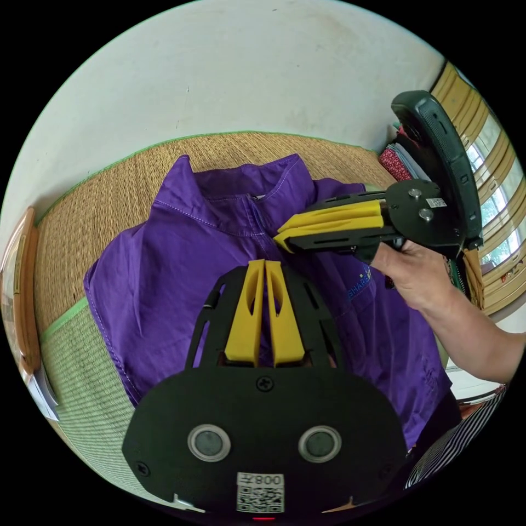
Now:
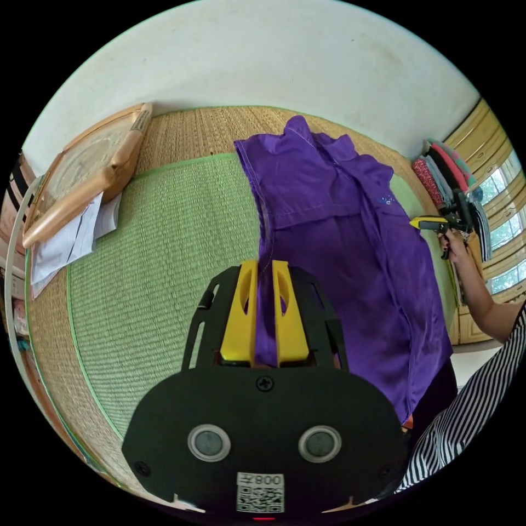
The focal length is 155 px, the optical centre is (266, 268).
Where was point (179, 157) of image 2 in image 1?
[54, 308]
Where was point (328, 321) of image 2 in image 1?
on the gripper
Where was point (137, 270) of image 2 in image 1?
out of view
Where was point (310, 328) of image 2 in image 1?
on the gripper
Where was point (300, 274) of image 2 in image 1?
on the gripper
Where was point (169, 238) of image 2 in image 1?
out of view
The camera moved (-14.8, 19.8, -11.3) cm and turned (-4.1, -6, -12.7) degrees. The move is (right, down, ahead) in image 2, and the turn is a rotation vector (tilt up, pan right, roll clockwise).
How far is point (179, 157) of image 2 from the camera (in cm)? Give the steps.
Match in image 1: (54, 308)
Lens distortion: too large to triangulate
Depth by eye ≈ 22.6 cm
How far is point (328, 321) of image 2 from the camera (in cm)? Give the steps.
Match in image 1: it moves with the camera, so can't triangulate
Depth by eye ≈ 7.6 cm
